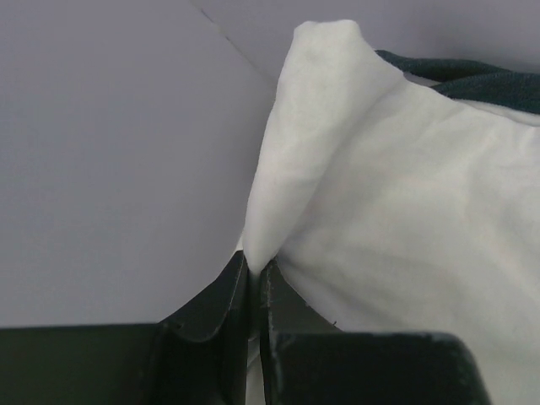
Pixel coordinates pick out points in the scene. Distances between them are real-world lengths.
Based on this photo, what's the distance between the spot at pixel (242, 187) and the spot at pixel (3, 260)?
6.2 in.
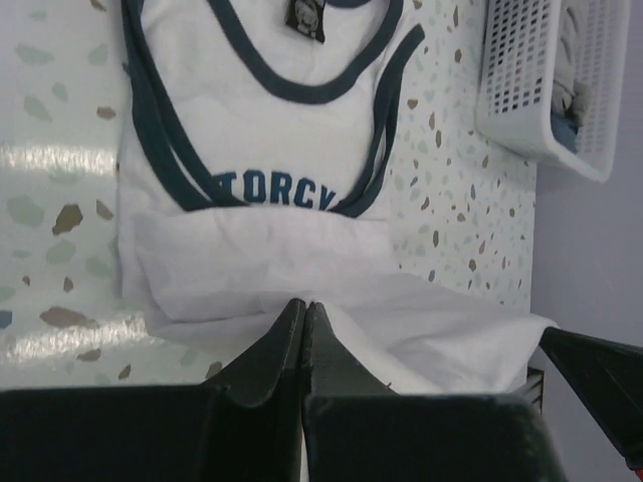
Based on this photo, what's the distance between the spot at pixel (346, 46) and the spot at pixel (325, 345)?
13.2 in.
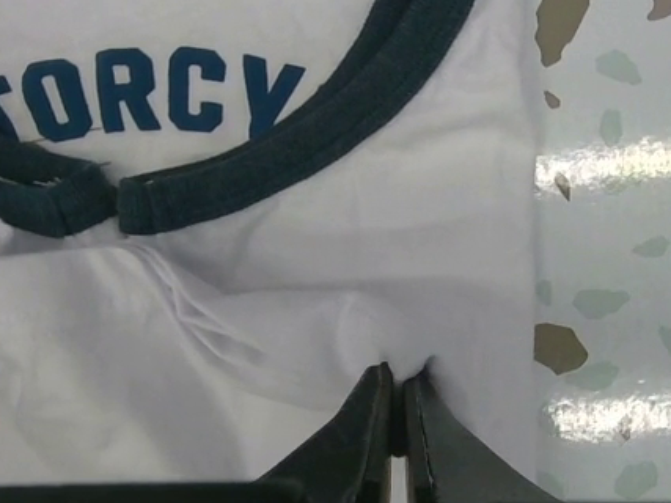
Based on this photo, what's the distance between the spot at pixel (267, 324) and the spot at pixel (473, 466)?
4.0 in.
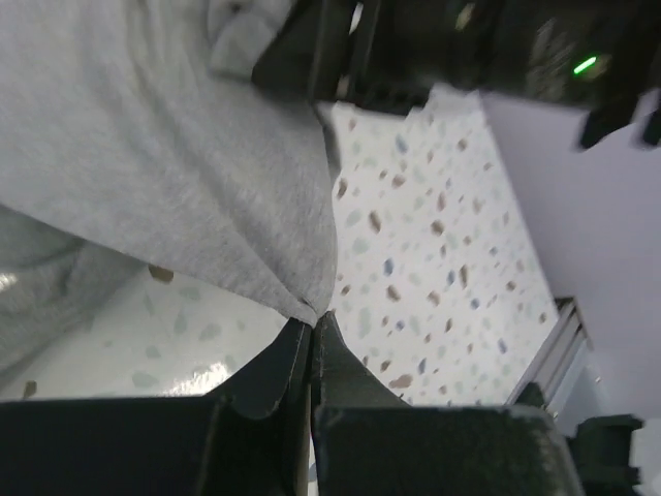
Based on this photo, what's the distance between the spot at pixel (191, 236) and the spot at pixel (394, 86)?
5.6 in.
